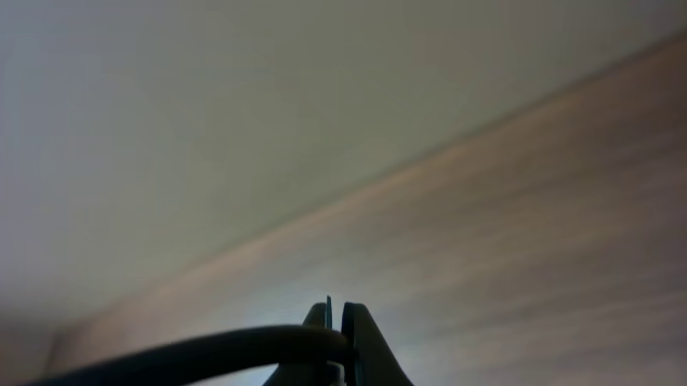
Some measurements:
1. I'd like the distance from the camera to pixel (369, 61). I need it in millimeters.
Its depth is about 361 millimetres.
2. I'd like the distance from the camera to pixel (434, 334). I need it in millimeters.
Its depth is about 368 millimetres.
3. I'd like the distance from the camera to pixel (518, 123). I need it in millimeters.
Its depth is about 423 millimetres.
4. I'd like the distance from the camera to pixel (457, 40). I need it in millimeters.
Its depth is about 352 millimetres.
